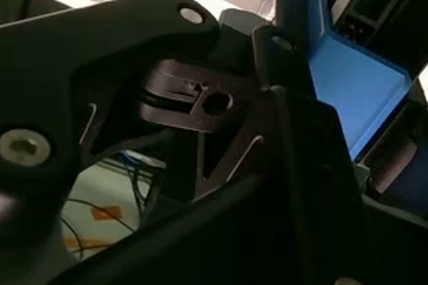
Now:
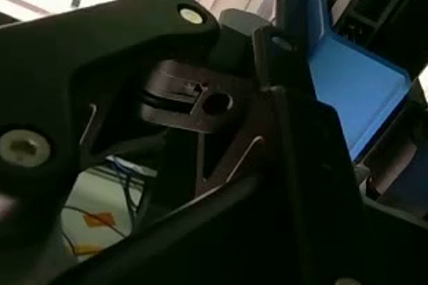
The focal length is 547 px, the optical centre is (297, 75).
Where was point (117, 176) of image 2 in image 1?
[125, 169]
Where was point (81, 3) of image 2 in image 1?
out of view
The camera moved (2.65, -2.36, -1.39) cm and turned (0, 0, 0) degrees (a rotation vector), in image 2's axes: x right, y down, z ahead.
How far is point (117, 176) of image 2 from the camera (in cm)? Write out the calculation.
In image 1: (125, 169)
Lens distortion: small
Corrected for the turn = (125, 169) rotated by (0, 0, 0) degrees = (125, 169)
Parallax in x = 125 − 117 = 8 px, too small to triangulate
Estimated depth ≈ 147.3 cm
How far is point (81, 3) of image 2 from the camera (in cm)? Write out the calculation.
In image 1: out of view, so can't triangulate
Estimated depth ≈ 52.7 cm
